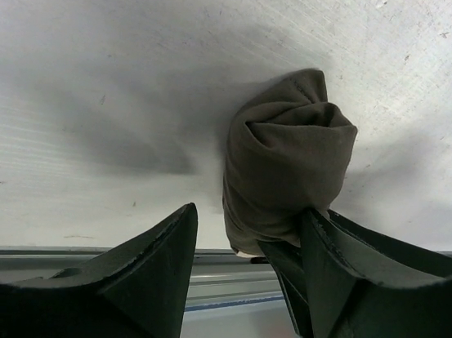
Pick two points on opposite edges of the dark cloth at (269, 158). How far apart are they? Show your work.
Physical size ≈ 5.5 cm
Endpoints: (226, 148), (344, 177)
Size in the image = √((344 − 226)² + (177 − 148)²) = 122 px
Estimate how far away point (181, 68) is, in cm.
12.1
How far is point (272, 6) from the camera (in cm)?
11.6
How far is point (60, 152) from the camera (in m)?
0.13
